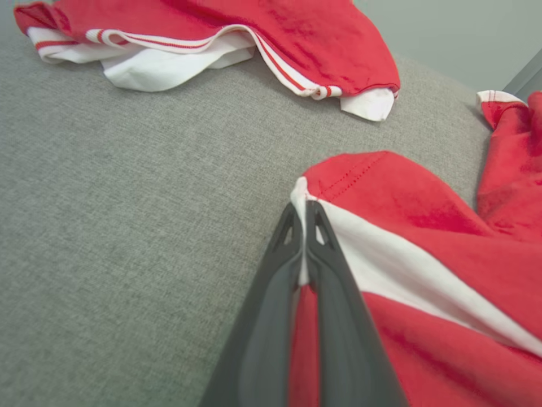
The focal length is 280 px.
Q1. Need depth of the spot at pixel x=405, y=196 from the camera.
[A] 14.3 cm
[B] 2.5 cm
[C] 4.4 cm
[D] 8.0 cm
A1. A

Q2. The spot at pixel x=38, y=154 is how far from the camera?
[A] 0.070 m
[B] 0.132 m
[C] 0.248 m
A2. B

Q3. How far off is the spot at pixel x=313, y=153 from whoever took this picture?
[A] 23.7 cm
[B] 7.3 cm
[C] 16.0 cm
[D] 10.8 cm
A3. C

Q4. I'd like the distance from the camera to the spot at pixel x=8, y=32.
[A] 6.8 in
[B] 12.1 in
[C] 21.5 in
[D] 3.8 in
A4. A

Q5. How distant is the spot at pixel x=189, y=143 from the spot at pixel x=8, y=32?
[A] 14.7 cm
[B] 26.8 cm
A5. A

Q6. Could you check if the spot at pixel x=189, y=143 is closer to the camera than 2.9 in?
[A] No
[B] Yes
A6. A

